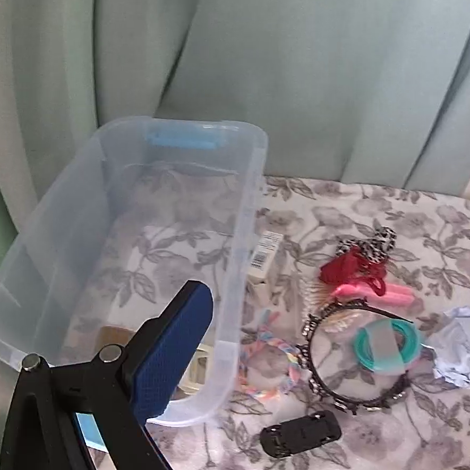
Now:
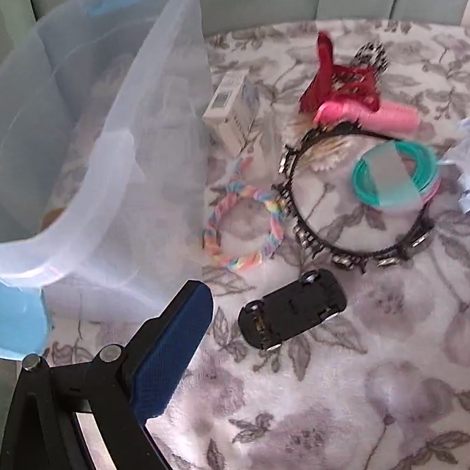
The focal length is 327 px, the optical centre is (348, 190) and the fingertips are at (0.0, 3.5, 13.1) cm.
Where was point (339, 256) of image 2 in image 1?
[338, 401]
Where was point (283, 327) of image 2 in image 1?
[293, 446]
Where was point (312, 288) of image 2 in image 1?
[318, 423]
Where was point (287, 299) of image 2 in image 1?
[298, 428]
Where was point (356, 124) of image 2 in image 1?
[363, 301]
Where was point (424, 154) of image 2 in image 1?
[412, 334]
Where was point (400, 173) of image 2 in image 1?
[392, 346]
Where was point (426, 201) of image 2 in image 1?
[408, 369]
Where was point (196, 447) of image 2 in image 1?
out of view
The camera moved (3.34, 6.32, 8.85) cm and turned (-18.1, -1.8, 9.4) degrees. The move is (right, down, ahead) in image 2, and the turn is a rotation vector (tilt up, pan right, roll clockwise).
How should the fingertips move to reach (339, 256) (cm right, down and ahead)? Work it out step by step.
Match in image 1: (338, 401)
Lens distortion: too large to triangulate
Estimated depth ≈ 23.2 cm
Right of the camera = (x - centre x) × depth / focal length = (339 - 348) × 23.2 / 327 = -0.6 cm
Down from the camera = (y - centre y) × depth / focal length = (256 - 190) × 23.2 / 327 = 4.7 cm
From the fingertips = (right, down, depth) - fingertips = (-0.6, 4.7, 23.2) - (0.0, 3.5, 13.1) = (-0.6, 1.2, 10.1) cm
Would closing now pinch that exact spot? no
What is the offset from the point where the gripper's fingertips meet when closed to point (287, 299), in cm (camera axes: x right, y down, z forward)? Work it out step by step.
Match in image 1: (298, 428)
Lens distortion: significant, but it mostly cancels in the depth
With the camera's turn undone = (298, 428) rotated by (18.1, 1.8, -9.4) degrees = (341, 299)
Disparity in x = 341 - 287 = 54 px
Pixels from centre = 341 - 348 = -7 px
Depth = (focal length × move right - pixels from centre × move ahead) / disparity = (327 × 3.34 - (-7) × 8.85) / 54 = (1092.18 - (-61.95)) / 54 = 1154.13 / 54 = 21.4 cm
Right of the camera ≈ -4.2 cm
Down from the camera ≈ 7.5 cm
From the fingertips = (right, down, depth) - fingertips = (-4.2, 7.5, 21.4) - (0.0, 3.5, 13.1) = (-4.2, 4.0, 8.3) cm
Would closing now pinch that exact spot? no
